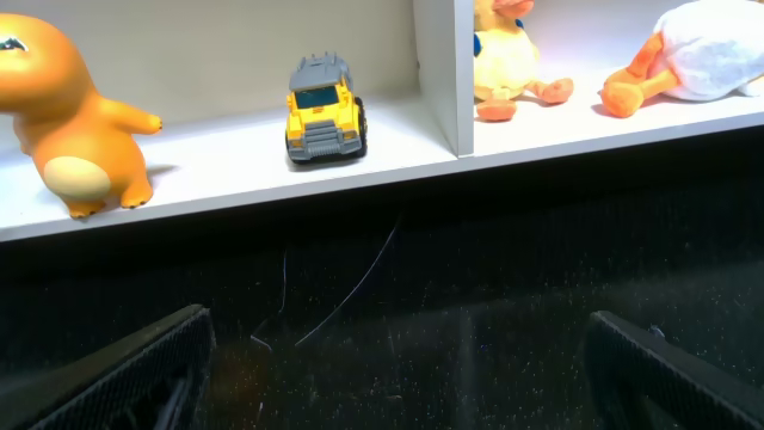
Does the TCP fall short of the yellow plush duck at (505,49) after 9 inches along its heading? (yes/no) Yes
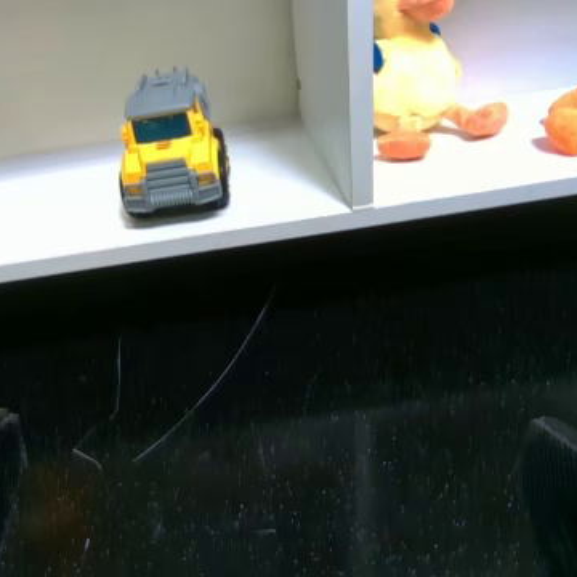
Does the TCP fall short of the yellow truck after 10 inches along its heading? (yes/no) No
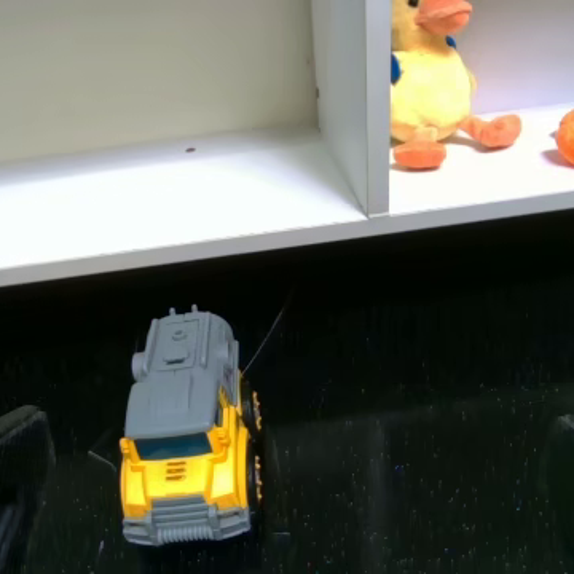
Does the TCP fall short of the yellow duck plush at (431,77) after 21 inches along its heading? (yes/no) No
